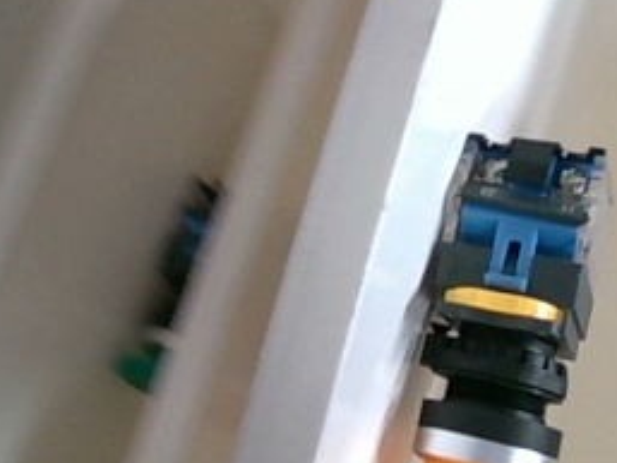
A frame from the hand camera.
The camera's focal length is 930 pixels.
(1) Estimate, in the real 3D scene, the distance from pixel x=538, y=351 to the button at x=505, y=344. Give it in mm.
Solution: 7 millimetres.
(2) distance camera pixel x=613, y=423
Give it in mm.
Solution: 243 millimetres.
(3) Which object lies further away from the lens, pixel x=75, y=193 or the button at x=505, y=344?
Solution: Pixel x=75, y=193.
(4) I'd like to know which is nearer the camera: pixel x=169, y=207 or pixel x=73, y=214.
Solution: Pixel x=73, y=214.
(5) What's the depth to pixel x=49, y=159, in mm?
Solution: 266 millimetres.
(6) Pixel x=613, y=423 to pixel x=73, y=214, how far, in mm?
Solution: 165 millimetres.
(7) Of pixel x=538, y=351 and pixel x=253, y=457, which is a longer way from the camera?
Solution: Pixel x=538, y=351.
